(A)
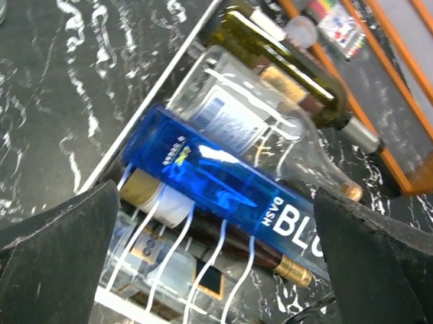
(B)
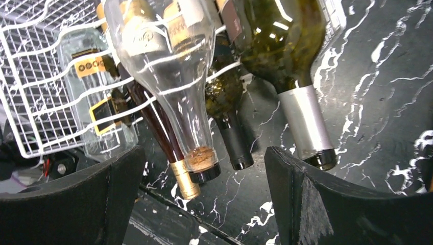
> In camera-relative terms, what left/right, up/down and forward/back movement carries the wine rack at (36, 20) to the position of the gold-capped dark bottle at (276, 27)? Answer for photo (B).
Right by 0.281 m, down by 0.071 m, back by 0.137 m.
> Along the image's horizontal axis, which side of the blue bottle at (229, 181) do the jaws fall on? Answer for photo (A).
Left.
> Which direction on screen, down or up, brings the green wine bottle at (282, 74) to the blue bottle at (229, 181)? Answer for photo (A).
Down.
